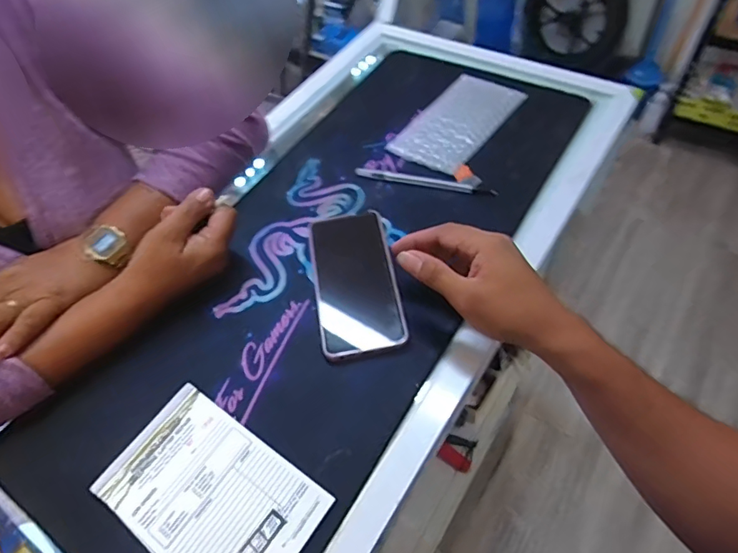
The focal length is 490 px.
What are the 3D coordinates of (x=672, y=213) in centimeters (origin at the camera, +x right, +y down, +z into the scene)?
(104.7, -21.9, 168.2)

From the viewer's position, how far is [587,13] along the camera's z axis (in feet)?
5.926

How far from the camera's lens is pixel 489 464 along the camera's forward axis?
4.266 feet

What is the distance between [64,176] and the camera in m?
0.465

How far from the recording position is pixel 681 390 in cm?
137.6

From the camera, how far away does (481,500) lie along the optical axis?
128.7cm

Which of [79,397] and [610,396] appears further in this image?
[79,397]

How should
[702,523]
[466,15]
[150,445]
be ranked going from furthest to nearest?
1. [466,15]
2. [150,445]
3. [702,523]

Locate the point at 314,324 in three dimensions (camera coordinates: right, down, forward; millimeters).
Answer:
(-50, 44, 450)

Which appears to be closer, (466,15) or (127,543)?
(127,543)

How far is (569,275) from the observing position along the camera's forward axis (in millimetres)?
1608

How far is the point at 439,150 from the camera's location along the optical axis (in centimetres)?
55.9

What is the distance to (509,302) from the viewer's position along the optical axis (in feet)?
1.194

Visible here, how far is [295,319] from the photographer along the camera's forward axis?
46.3 centimetres

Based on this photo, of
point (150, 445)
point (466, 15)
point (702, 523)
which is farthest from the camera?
point (466, 15)

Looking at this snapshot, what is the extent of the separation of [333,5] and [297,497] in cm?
154.5

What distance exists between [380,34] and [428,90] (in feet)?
0.496

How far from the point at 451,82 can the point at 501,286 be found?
381mm

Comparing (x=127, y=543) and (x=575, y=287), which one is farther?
(x=575, y=287)

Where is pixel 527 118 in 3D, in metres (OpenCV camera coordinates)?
(0.193, -0.192, 0.591)

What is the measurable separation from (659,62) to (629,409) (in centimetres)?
186.7

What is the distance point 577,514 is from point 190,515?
46.17 inches

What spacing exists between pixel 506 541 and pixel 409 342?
1073 mm
